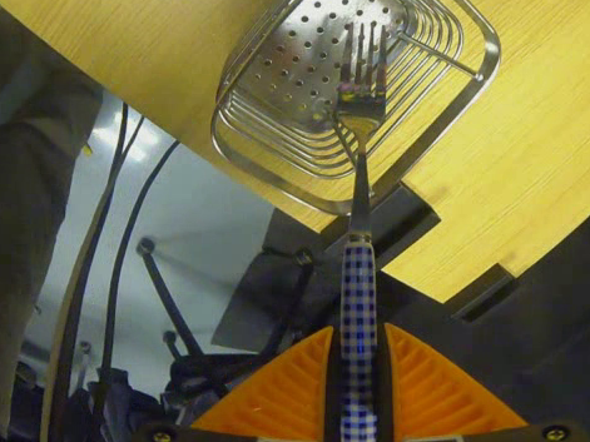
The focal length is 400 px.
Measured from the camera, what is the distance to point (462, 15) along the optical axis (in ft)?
0.65

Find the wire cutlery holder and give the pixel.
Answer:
(253,135)

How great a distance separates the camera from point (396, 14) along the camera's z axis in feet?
0.64

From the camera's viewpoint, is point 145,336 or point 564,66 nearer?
point 564,66

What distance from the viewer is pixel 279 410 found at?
0.10 meters

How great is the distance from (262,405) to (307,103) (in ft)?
0.62

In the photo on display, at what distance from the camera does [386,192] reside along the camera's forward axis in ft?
0.89

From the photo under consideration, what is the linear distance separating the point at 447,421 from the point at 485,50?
23.7cm

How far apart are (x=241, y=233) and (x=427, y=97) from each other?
0.83 metres

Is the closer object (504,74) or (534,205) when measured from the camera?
(504,74)

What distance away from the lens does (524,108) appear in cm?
24.0

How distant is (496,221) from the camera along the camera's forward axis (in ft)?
1.01

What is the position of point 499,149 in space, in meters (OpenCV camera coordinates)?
(0.147, -0.056, 0.262)

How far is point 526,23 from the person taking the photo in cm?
19.7

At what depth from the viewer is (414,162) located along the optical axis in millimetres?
254

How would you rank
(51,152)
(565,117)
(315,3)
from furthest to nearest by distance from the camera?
(51,152) > (565,117) > (315,3)

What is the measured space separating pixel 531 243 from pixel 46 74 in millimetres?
778

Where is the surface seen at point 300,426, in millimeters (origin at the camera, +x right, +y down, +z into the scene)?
(-1, 59, 87)

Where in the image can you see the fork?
[360,204]
